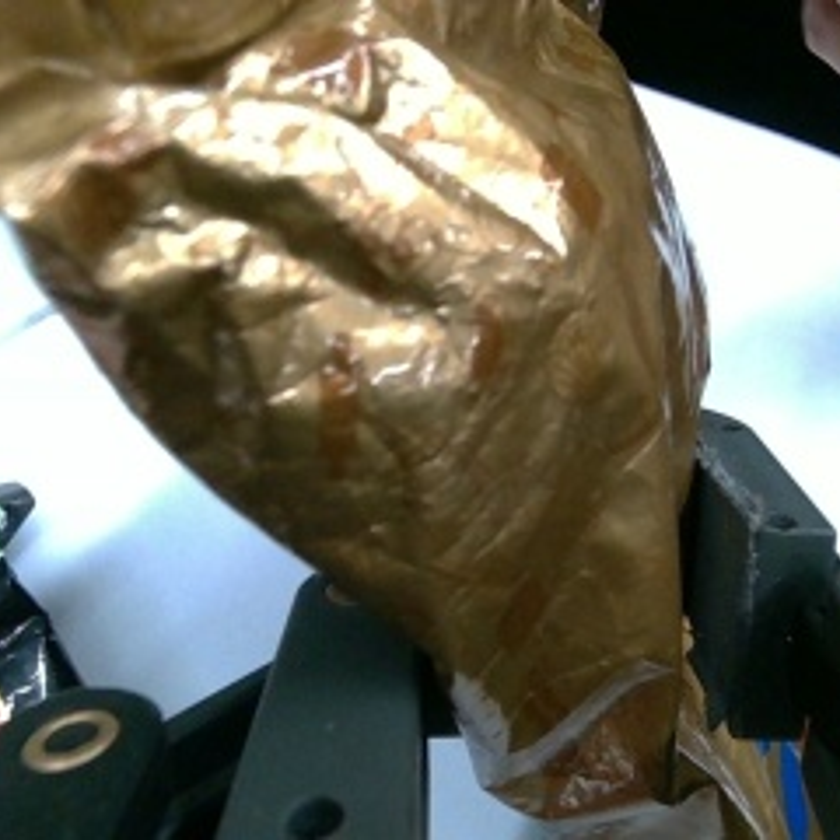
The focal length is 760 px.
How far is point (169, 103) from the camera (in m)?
0.05
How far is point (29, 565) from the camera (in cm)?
16.7
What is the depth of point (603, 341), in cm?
6.0
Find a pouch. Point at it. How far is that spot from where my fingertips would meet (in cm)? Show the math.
Where the fingertips would meet: at (579, 471), depth ≈ 11.4 cm
Pouch: at (386, 351), depth ≈ 5.4 cm
Forward = object depth - fingertip depth = 5.4 - 11.4 = -6.0 cm
Right of the fingertips ≈ -1.9 cm
Down from the fingertips ≈ -1.2 cm
Total distance = √(forward² + right² + down²) = √((-6.0)² + (-1.9)² + (-1.2)²) = 6.4 cm
